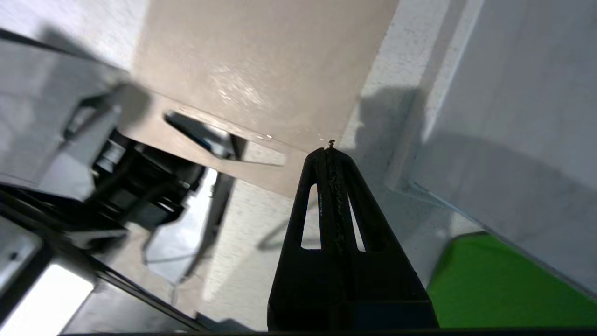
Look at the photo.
Find the depth of the spot at pixel (x=407, y=129). Report lengths in metres.
=> 0.341
Please determine how far apart the spot at pixel (x=419, y=69) and the spot at pixel (x=430, y=145) are. Report lengths in metres.
=> 0.093
Depth ordering question: the spot at pixel (x=434, y=99) in front of the spot at pixel (x=269, y=195) relative to the camera? (yes/no)
=> yes
